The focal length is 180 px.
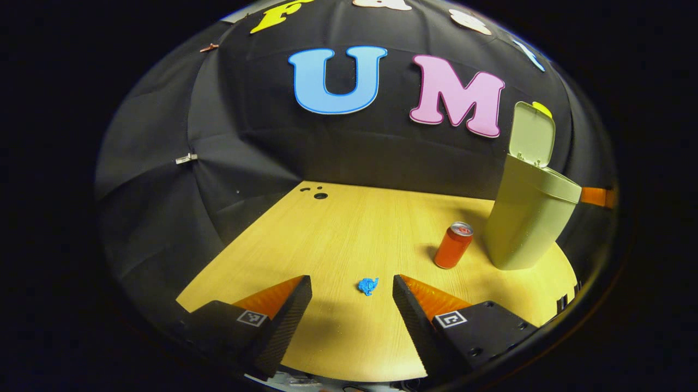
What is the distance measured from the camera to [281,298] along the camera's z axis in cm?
9.2

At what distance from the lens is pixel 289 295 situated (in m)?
0.10

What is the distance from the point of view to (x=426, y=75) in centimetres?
25.6

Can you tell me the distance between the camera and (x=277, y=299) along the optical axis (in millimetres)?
90

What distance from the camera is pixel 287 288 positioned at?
108 mm

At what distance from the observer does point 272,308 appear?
78mm
